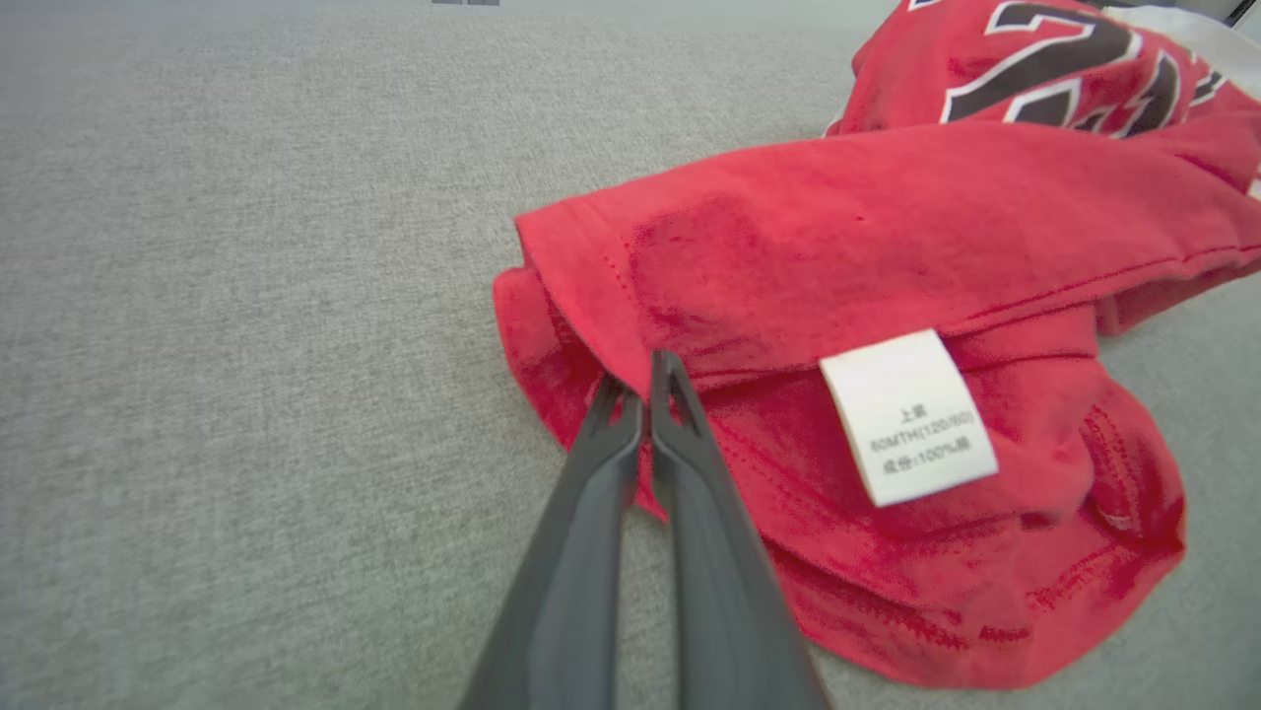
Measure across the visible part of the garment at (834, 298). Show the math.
Actual size ≈ 14.2 cm
Opposite edges: (525, 214), (1104, 372)
Size in pixels = √((1104 − 525)² + (372 − 214)²) = 600 px
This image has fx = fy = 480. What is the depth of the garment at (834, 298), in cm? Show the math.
Depth = focal length × actual size / size in pixels = 480 × 14.2 / 600 = 11.4 cm
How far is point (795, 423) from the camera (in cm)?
11.4
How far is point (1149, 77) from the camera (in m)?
0.119
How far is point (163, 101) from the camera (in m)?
0.169
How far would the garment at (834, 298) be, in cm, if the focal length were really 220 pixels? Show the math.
Depth = focal length × actual size / size in pixels = 220 × 14.2 / 600 = 5.2 cm
